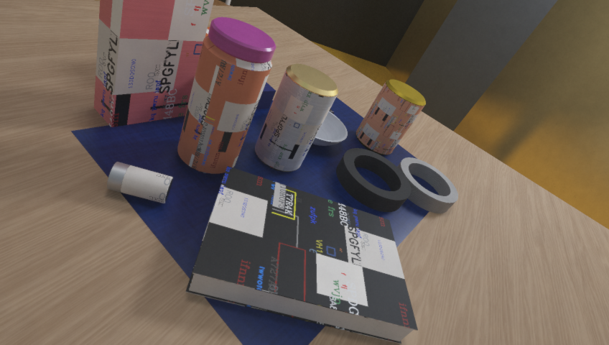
Q1. Find the distance between the battery located at 139,182 and the camera.
[A] 30.5 cm [B] 7.3 cm [C] 14.9 cm
A1. A

Q2. Quick one: depth of the can located at 295,117?
[A] 150.8 cm [B] 19.7 cm [C] 76.5 cm [D] 38.8 cm
A2. D

Q3. Estimate depth: the surface at 95,216.
[A] 46.8 cm [B] 28.8 cm
A3. B

Q4. Depth estimate for the jar located at 225,94, please.
[A] 6.9 cm [B] 31.7 cm [C] 14.8 cm
A4. B

Q5. Find the depth of the surface at 371,88.
[A] 85.5 cm [B] 21.4 cm [C] 33.9 cm [D] 53.9 cm
A5. A

Q6. How far is the surface at 129,42 from where the picture was taken?
[A] 32.6 cm [B] 62.8 cm
A6. A

